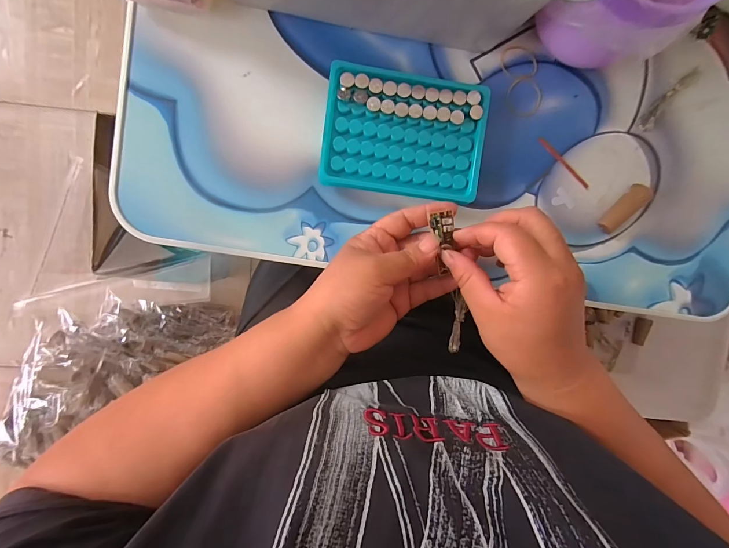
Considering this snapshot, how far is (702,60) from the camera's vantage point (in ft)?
0.988

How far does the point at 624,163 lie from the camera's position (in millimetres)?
307

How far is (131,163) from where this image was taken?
0.880ft

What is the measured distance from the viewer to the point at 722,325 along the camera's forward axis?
49.6 cm

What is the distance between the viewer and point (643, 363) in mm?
612

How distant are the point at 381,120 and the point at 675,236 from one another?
0.302 m

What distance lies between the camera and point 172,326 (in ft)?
2.277

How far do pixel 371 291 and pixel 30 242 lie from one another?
3.097ft

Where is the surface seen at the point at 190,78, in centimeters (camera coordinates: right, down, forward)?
(-14.2, -16.0, 26.6)

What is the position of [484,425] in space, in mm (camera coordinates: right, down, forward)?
(77, 96, 211)

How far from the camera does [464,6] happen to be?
0.733ft

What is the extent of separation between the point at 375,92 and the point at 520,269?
0.178 metres

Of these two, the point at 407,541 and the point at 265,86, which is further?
the point at 265,86

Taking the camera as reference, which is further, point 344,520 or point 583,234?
point 583,234

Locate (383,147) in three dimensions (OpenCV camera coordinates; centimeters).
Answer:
(1.5, -10.5, 27.2)

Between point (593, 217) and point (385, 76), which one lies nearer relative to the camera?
point (385, 76)

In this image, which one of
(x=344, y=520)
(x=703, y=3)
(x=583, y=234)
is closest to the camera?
(x=344, y=520)

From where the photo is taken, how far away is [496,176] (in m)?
0.294

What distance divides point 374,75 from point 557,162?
183 mm

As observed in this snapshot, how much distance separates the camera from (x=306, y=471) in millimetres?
167

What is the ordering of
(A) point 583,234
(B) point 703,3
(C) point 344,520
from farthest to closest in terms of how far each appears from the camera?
(A) point 583,234, (B) point 703,3, (C) point 344,520

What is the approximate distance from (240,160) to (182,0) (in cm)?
12.1

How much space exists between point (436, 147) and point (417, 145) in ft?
0.054
